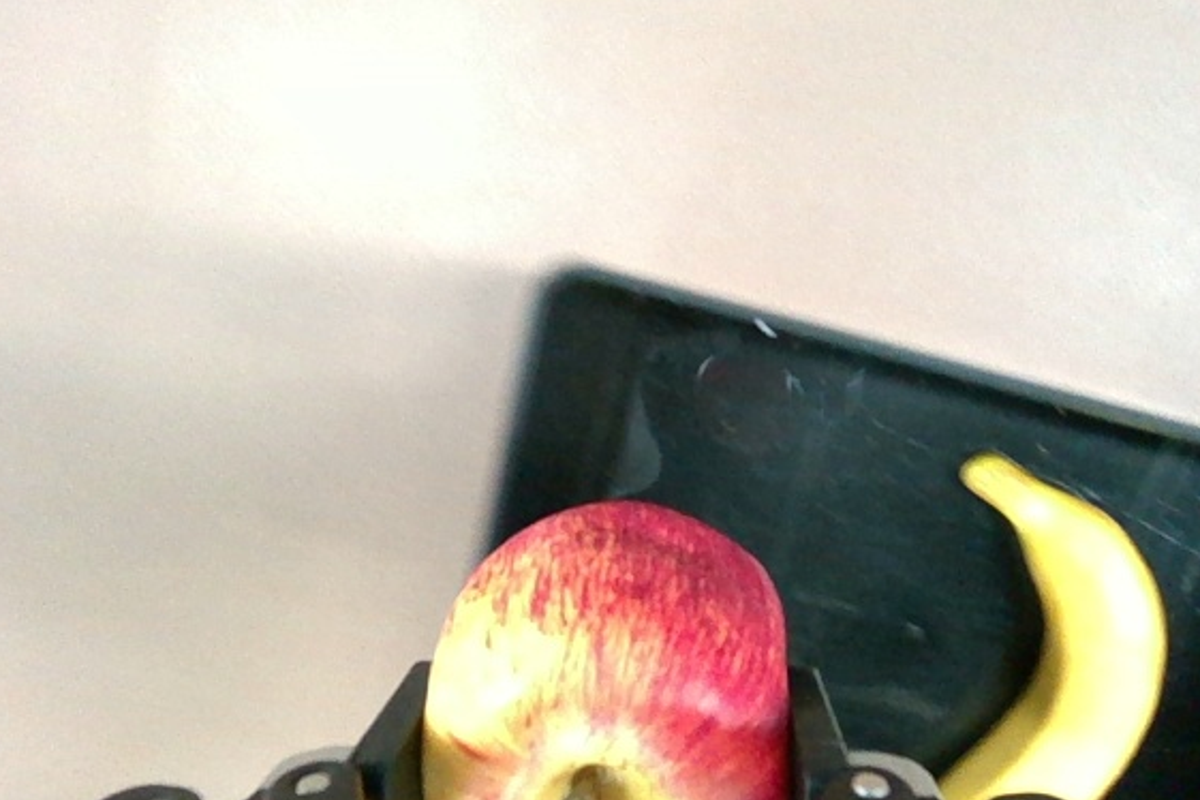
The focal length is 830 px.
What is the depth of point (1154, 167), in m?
0.300
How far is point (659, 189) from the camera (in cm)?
33.1
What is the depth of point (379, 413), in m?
0.368
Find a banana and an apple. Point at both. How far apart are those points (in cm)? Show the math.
Banana: at (1070, 734), depth ≈ 30.2 cm
Apple: at (604, 762), depth ≈ 12.8 cm
Difference across the image ≈ 17.0 cm
Depth difference = 30.2 − 12.8 = 17.4 cm
Straight-line distance = √(difference across the image² + depth difference²) = √(17.0² + 17.4²) = 24.3 cm
